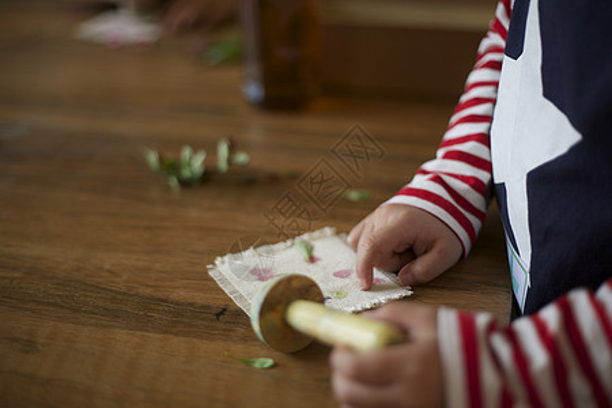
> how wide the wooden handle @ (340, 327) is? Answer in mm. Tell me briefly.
Just about 19 millimeters.
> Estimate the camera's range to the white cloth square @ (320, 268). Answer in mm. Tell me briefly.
The white cloth square @ (320, 268) sits about 699 millimeters away.
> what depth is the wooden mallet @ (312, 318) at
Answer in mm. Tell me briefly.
Estimated at 571 millimeters.
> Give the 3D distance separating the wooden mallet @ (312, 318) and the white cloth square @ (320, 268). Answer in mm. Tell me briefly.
130 millimeters or so.
